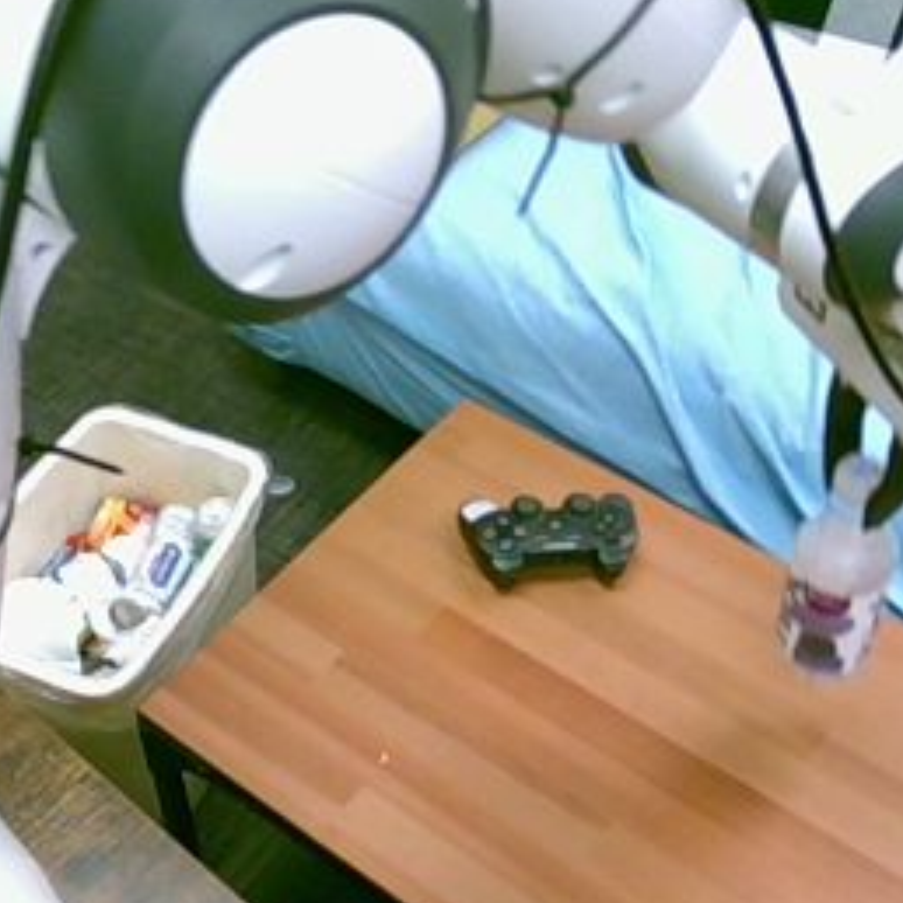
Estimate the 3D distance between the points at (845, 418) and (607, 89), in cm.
46.1
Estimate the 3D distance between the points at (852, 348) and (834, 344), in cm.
1.7
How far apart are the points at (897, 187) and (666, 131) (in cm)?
11.7
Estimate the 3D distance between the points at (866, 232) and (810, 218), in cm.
2.5
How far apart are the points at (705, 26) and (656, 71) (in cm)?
2.0
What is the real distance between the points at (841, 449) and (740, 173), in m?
0.276
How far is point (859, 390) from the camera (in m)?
0.806
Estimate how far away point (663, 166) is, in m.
0.666
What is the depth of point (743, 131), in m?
0.626
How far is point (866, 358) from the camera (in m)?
0.778
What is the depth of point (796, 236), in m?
0.611
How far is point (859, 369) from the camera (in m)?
0.787
